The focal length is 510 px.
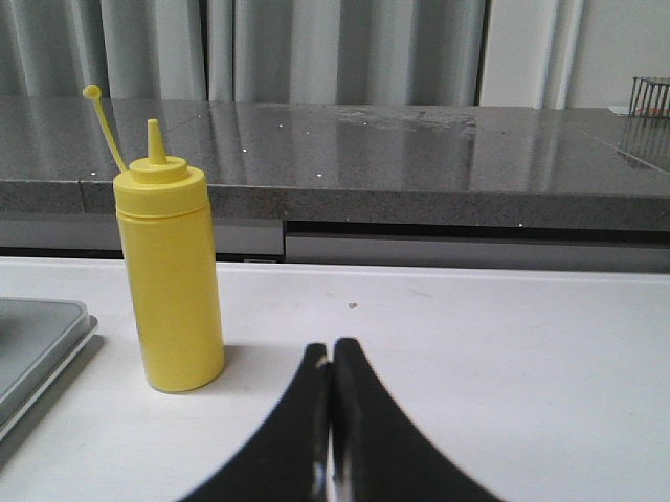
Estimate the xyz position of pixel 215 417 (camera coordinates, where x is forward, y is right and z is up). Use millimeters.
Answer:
(373, -84, -129)

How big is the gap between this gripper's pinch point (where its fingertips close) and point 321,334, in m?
0.361

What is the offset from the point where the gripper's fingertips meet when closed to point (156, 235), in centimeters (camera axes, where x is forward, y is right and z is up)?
(22.5, -11.8, 3.4)

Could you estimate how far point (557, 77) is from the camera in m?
1.076

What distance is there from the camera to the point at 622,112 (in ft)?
3.370

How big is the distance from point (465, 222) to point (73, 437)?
0.417m

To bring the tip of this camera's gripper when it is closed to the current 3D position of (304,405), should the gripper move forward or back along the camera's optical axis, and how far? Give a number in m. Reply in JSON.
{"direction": "back", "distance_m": 0.032}

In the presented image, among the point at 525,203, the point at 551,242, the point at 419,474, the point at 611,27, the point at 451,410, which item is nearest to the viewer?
the point at 419,474

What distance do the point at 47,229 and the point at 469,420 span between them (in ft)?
1.703

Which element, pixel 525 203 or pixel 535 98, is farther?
pixel 535 98

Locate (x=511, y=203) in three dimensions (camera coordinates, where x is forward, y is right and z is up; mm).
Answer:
(557, 193, 38)

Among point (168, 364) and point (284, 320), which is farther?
point (284, 320)

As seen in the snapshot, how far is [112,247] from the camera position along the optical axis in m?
0.623

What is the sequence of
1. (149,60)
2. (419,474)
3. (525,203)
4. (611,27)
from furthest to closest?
1. (149,60)
2. (611,27)
3. (525,203)
4. (419,474)

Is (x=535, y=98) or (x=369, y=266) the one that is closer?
(x=369, y=266)

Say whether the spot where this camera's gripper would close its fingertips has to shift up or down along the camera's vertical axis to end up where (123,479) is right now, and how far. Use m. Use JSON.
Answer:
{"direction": "down", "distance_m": 0.117}

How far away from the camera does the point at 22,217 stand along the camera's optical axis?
1.998 ft

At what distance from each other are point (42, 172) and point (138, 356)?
30.6 centimetres

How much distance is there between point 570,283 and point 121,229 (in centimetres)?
45.6

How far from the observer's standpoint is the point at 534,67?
3.523 feet

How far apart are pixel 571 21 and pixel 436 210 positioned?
2.344 feet

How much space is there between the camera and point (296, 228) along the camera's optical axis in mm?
609

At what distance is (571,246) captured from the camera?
58.8 cm

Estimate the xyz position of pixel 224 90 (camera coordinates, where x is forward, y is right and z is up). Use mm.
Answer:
(1135, -235, 326)

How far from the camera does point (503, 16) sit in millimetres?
1052

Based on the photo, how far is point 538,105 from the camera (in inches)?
42.86

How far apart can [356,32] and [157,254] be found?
905 mm
